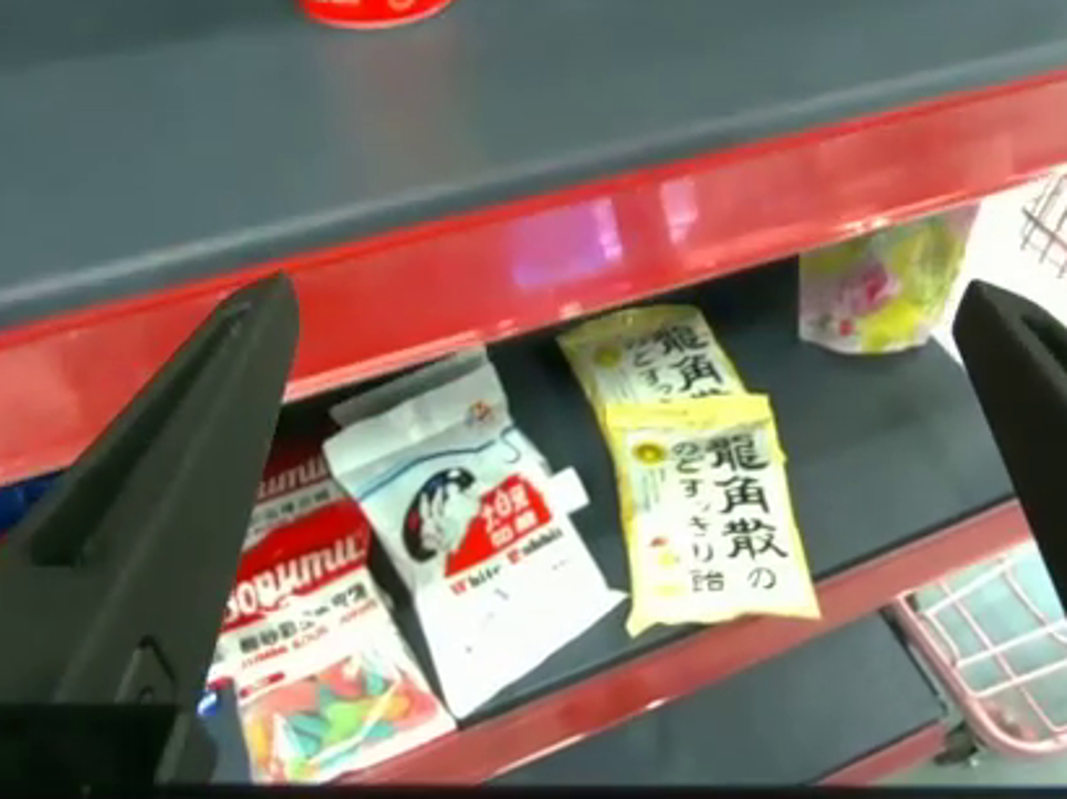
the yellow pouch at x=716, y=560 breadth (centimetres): 12
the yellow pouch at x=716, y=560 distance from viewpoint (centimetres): 60
